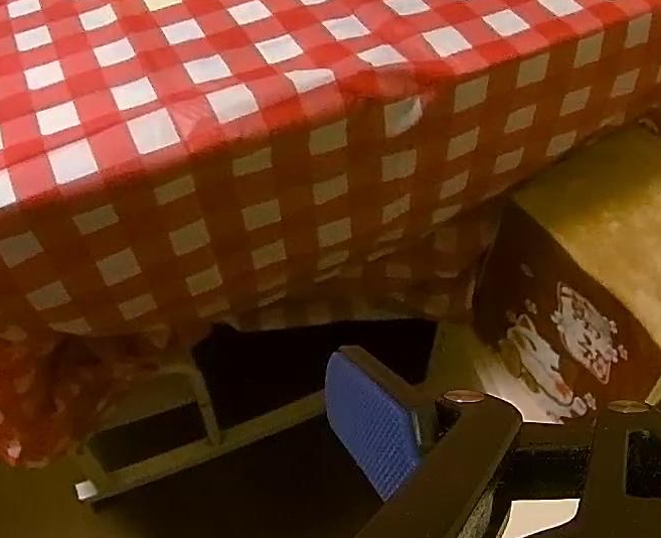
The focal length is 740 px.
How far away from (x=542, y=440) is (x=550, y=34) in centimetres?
47.3

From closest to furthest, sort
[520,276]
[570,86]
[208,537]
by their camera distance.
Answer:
1. [570,86]
2. [520,276]
3. [208,537]

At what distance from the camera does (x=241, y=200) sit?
20.08 inches

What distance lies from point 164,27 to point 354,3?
0.479 feet

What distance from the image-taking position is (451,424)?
100 mm

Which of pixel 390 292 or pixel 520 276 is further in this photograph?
pixel 390 292

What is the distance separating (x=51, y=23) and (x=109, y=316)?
23.8 centimetres

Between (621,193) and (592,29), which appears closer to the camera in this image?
(592,29)

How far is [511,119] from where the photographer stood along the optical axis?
1.832 feet

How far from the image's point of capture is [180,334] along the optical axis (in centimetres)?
76.8

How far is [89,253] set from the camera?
1.601 ft

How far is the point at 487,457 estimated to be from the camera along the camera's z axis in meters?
0.085

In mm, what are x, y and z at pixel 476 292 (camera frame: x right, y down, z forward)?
(161, 28, 816)

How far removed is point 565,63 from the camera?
1.738 ft

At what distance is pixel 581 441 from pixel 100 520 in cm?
106.0

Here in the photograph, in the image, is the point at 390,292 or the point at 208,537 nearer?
the point at 390,292

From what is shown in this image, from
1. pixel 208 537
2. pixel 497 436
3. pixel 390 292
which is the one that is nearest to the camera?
pixel 497 436

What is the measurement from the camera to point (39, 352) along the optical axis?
2.259 feet

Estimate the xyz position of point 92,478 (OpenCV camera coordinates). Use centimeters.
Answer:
(-32.2, 30.1, 99.1)

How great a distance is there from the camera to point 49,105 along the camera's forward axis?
1.572 feet

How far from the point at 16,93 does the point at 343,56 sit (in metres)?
0.234

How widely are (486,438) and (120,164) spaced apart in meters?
0.391

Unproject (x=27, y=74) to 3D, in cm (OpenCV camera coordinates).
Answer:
(-21.9, -14.2, 50.3)
